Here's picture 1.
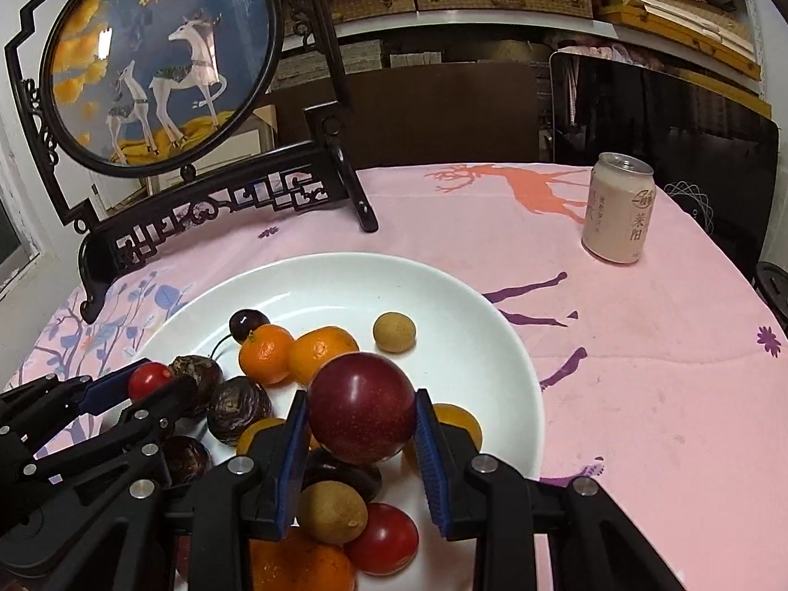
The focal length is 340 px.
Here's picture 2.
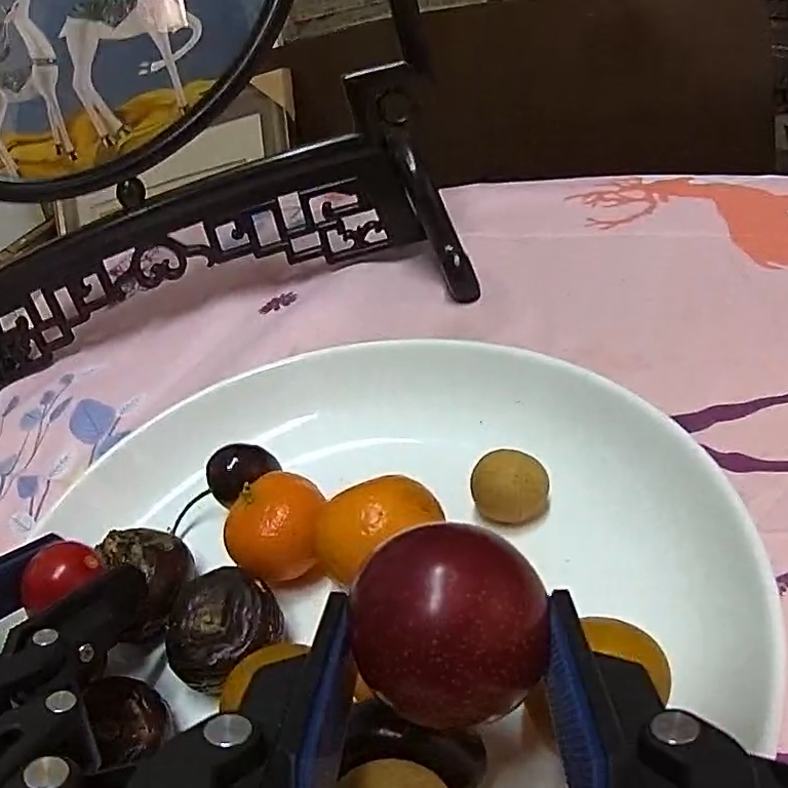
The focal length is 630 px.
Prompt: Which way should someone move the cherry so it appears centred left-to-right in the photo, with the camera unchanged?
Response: right

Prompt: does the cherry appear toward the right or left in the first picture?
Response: left

